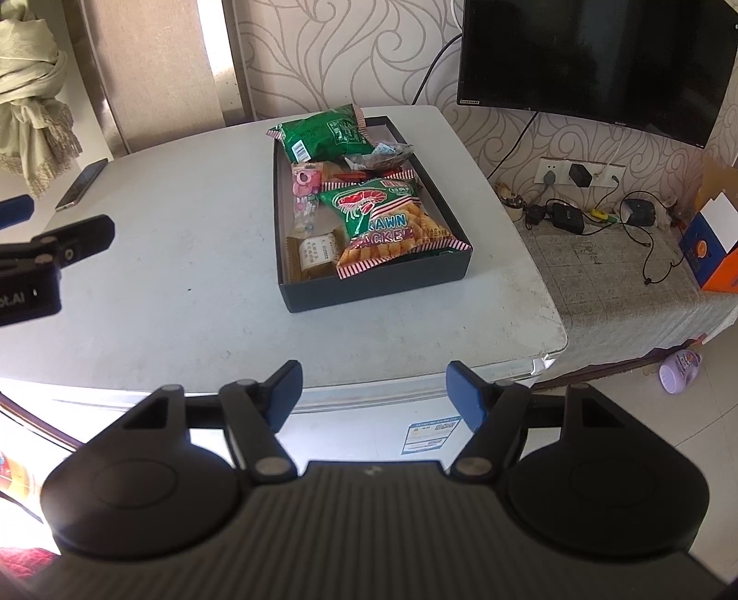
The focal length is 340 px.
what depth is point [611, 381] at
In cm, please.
103.1 centimeters
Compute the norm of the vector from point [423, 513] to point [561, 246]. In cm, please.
93.4 centimeters
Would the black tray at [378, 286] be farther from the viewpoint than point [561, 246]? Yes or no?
no
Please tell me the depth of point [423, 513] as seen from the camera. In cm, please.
4.5 centimeters
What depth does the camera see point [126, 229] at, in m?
0.387 meters
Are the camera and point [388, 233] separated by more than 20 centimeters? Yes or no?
yes
